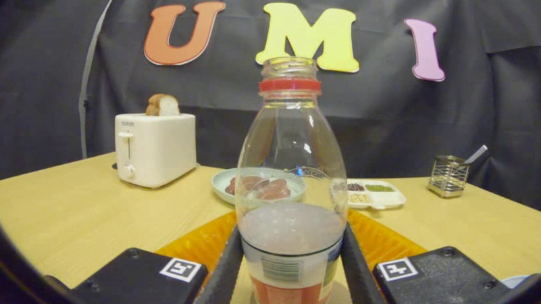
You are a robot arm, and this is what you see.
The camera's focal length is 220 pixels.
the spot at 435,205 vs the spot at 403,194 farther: the spot at 403,194
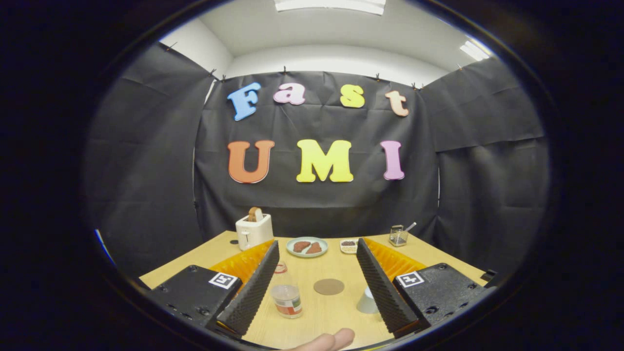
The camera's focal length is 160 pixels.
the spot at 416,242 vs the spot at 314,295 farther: the spot at 416,242
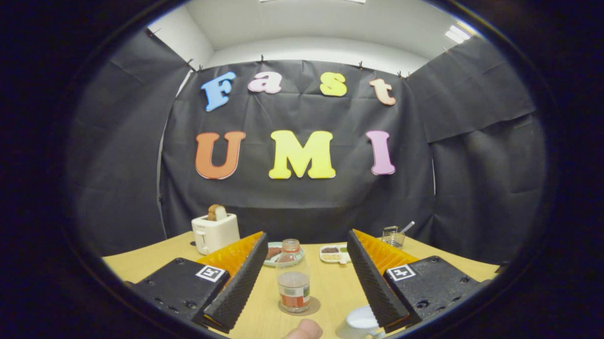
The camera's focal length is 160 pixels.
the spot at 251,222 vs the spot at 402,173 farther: the spot at 402,173
